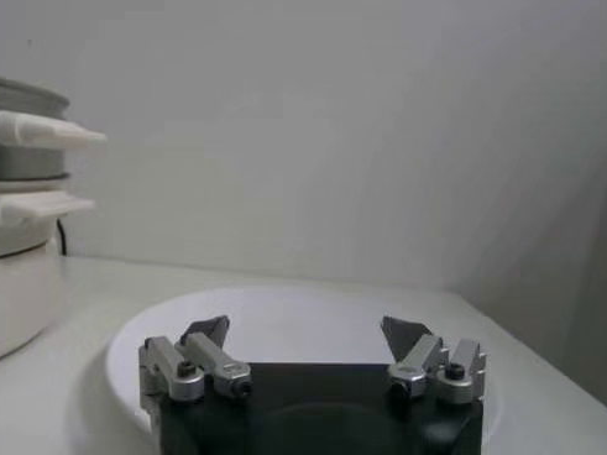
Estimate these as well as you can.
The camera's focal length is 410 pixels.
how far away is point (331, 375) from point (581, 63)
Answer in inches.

27.5in

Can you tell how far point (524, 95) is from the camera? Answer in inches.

25.0in

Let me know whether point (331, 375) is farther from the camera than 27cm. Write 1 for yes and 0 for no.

0

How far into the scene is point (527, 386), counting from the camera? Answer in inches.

15.0in

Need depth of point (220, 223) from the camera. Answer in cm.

65.0cm

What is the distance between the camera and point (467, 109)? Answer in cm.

63.6cm

